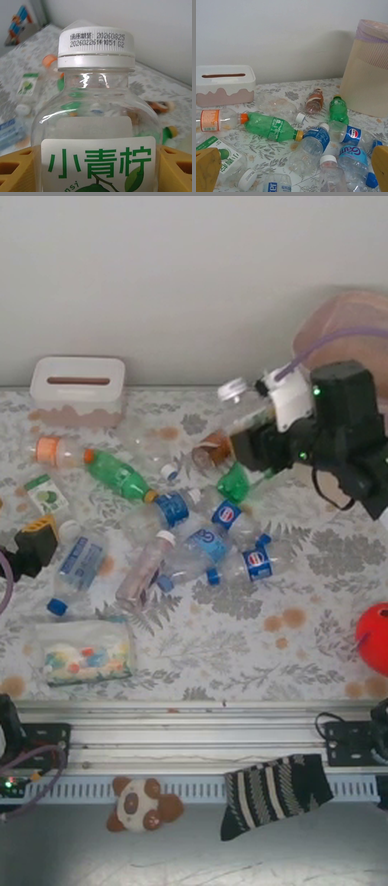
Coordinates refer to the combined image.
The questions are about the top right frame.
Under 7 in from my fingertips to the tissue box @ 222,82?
no
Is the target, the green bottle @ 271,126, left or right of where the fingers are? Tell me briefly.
Hmm, left.
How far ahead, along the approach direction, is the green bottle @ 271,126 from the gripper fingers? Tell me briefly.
Roughly 10.6 in ahead of the tips.
